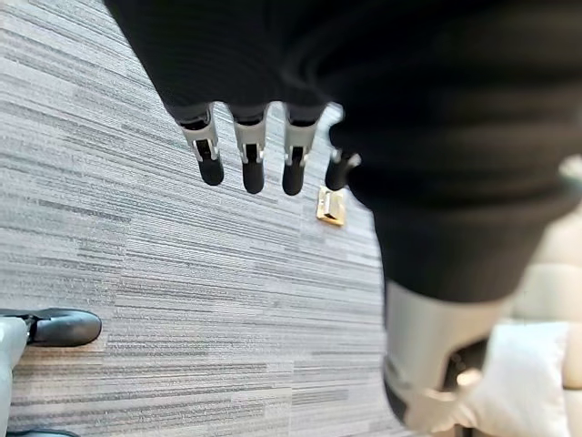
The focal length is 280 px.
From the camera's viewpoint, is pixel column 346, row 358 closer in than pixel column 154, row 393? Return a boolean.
false
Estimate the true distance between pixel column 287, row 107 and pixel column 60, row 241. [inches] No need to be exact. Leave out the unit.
24
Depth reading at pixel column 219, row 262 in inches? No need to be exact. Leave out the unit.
27
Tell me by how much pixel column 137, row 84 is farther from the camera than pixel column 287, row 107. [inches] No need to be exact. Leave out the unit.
20
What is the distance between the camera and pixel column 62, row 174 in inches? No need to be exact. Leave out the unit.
21
